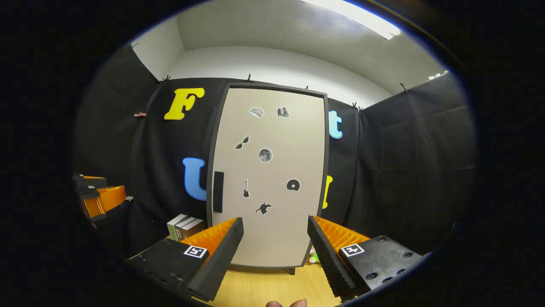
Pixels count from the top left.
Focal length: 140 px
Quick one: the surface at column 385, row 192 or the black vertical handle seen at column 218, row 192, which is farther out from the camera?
the surface at column 385, row 192
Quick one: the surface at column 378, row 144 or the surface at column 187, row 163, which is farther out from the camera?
the surface at column 378, row 144
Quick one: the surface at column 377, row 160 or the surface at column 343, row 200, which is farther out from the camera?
the surface at column 343, row 200
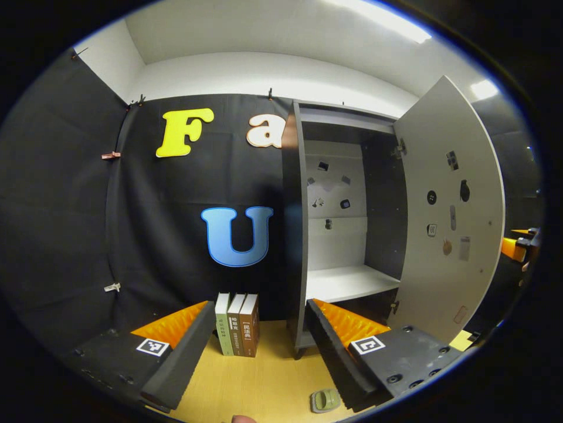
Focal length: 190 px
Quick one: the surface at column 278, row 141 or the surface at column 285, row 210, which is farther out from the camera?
the surface at column 278, row 141
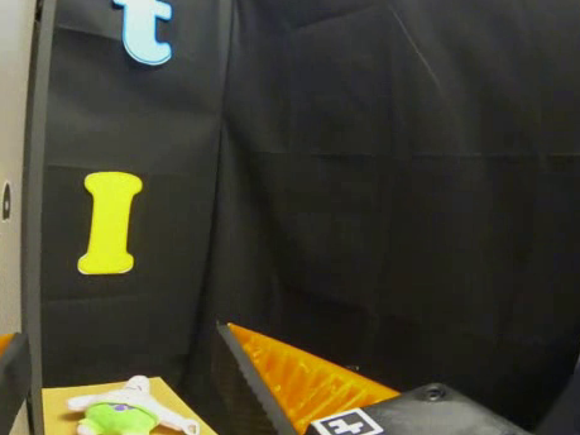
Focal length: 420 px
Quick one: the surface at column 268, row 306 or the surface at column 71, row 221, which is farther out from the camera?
the surface at column 268, row 306
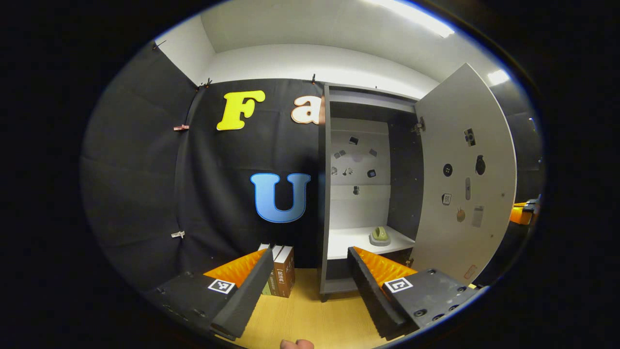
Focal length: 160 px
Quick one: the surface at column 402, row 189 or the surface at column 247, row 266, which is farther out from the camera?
the surface at column 402, row 189
